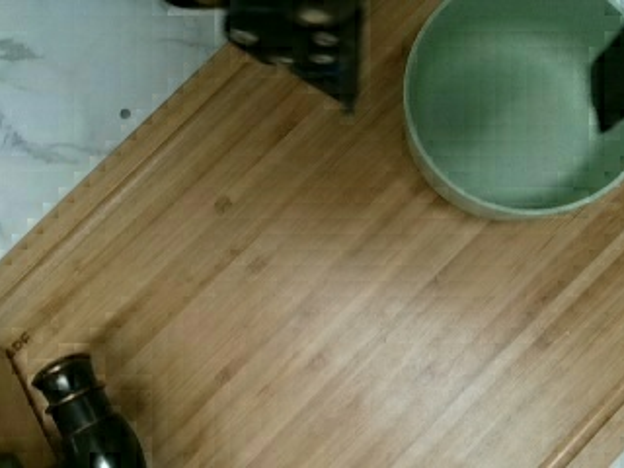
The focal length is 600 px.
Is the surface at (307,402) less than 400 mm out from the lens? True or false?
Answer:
True
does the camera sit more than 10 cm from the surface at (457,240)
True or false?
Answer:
True
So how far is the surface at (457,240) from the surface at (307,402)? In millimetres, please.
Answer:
115 mm
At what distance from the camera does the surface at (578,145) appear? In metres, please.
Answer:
0.305 m
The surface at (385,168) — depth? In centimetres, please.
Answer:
32.2 cm
